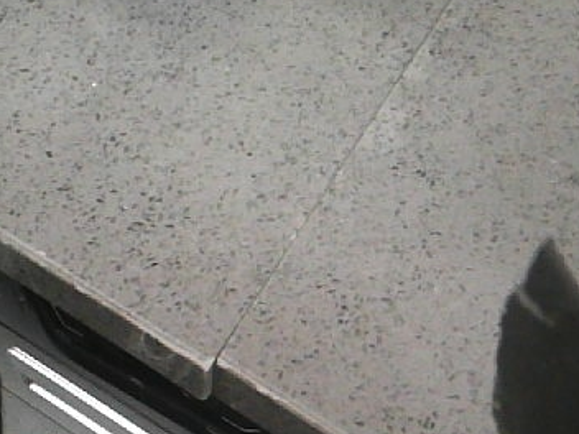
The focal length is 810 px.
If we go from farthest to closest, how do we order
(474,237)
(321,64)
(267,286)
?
1. (321,64)
2. (474,237)
3. (267,286)

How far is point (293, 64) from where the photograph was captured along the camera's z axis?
359mm

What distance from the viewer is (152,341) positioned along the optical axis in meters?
0.294

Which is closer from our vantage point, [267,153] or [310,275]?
[310,275]

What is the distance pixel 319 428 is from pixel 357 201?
0.091 meters

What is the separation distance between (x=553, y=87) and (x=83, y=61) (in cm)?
20.9

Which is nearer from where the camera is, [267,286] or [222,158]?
[267,286]

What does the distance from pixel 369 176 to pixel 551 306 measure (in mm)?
220

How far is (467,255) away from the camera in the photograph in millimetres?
323

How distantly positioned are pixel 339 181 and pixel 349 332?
0.064 metres

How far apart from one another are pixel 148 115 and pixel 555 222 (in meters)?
0.170

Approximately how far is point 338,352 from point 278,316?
0.024 m

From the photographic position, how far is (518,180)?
34.3 centimetres

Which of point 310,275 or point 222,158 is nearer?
point 310,275

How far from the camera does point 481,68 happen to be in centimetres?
37.0

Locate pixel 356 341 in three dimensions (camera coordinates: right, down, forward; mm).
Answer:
(24, 44, 300)

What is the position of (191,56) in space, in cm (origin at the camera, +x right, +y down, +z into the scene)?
(-4.3, -7.1, 35.4)

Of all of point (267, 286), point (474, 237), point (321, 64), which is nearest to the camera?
point (267, 286)

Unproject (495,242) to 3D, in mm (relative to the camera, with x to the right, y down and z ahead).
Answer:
(80, 9, 327)

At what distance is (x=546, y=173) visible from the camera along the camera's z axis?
347mm

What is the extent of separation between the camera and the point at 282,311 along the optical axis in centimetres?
30.1

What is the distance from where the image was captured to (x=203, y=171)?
0.326 meters

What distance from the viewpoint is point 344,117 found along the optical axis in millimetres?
347
